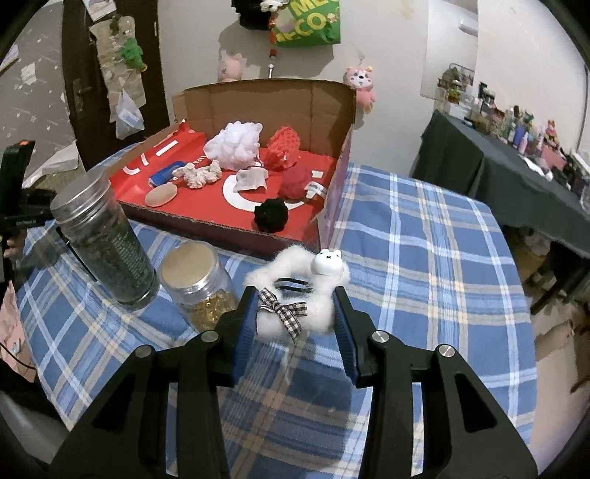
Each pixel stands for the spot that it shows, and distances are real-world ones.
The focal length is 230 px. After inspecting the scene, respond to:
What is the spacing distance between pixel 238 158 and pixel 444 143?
0.887 meters

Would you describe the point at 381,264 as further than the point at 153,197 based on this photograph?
No

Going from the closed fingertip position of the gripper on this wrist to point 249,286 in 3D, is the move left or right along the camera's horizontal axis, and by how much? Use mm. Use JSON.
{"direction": "left", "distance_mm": 24}

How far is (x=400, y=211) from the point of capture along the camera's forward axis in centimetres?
28.4

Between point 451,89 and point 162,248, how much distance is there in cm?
134.3

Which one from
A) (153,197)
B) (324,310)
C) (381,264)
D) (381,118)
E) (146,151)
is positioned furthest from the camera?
(381,118)

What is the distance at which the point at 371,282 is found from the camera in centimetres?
20.3

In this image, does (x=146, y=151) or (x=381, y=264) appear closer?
(x=381, y=264)

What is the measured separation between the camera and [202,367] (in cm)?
5.9

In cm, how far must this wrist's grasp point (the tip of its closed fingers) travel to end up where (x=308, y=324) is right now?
2.8

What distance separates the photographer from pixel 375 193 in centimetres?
31.0

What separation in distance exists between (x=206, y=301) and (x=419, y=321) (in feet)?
0.569

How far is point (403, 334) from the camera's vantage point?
0.162m

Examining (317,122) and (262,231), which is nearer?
(262,231)

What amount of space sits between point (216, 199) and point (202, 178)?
0.146 ft

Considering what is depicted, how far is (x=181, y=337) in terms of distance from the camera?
0.524ft

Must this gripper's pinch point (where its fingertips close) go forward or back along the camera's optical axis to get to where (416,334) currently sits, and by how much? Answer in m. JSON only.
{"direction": "forward", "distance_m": 0.031}

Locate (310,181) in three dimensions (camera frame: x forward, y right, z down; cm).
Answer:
(27.7, 2.1, -6.7)

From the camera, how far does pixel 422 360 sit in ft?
0.210

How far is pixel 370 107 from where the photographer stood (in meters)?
0.999

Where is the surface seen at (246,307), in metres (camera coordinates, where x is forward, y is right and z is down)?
(0.096, -0.021, 0.032)

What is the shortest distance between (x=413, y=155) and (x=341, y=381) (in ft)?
4.333

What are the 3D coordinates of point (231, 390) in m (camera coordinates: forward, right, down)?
(0.131, -0.044, 0.112)

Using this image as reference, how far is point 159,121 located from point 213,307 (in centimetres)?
183.7

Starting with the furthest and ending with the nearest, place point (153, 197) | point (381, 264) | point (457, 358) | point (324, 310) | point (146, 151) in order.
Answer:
point (146, 151)
point (153, 197)
point (381, 264)
point (324, 310)
point (457, 358)

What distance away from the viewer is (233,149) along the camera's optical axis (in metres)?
0.319

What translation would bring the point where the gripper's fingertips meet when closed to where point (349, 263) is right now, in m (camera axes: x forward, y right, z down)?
(0.091, 0.054, -0.009)
